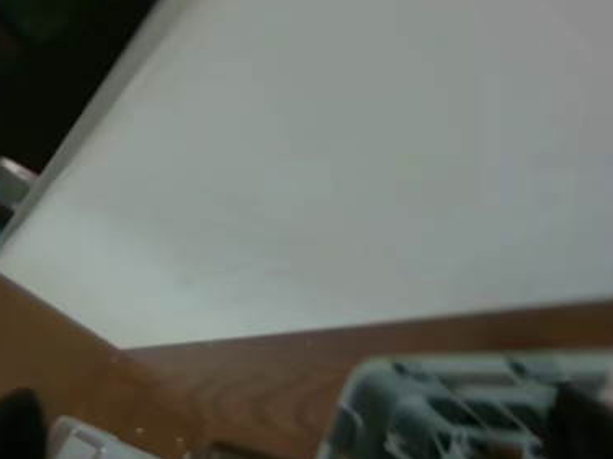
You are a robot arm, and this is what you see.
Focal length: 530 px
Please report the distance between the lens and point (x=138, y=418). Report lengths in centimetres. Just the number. 94.1
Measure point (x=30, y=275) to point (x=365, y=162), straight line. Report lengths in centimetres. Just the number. 94.8
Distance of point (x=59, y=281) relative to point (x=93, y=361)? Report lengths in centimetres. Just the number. 31.4
